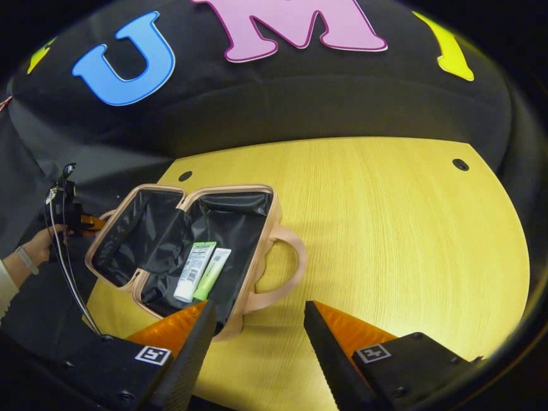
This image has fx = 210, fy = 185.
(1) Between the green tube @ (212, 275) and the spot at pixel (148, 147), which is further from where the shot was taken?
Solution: Checking the spot at pixel (148, 147) against the green tube @ (212, 275), the farther from the camera turns out to be the spot at pixel (148, 147).
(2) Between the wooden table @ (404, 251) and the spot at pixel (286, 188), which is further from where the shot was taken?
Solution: Checking the spot at pixel (286, 188) against the wooden table @ (404, 251), the farther from the camera turns out to be the spot at pixel (286, 188).
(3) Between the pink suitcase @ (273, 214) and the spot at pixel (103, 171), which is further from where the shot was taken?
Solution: Checking the spot at pixel (103, 171) against the pink suitcase @ (273, 214), the farther from the camera turns out to be the spot at pixel (103, 171).
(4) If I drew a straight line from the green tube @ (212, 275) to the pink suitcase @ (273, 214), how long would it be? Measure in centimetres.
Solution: The real-world distance between the green tube @ (212, 275) and the pink suitcase @ (273, 214) is approximately 17.4 cm.
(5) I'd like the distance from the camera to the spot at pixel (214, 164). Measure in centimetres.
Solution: The depth of the spot at pixel (214, 164) is 64.5 cm.
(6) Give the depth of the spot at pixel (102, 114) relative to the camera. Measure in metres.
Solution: From where the picture was taken, the spot at pixel (102, 114) is about 0.428 m away.
